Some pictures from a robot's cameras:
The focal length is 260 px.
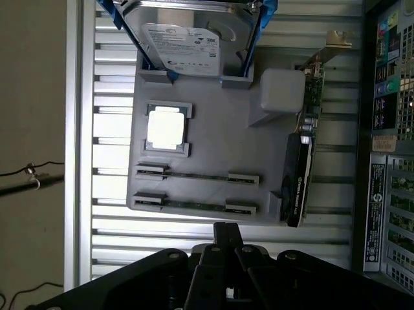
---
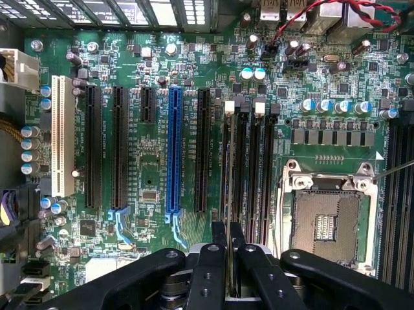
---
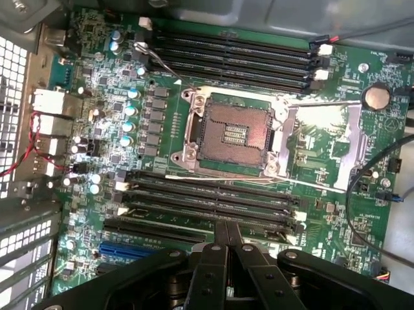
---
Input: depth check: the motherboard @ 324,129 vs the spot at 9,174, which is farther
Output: The motherboard @ 324,129.
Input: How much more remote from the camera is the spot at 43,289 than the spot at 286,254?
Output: 4.6 inches.
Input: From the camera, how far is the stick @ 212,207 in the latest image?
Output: 8.7 inches.
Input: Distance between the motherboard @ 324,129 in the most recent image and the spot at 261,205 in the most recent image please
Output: 3.3 inches.
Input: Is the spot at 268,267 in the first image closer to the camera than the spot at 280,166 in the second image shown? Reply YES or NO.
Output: YES.
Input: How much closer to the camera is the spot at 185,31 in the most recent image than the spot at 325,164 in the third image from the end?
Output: 3.9 inches.
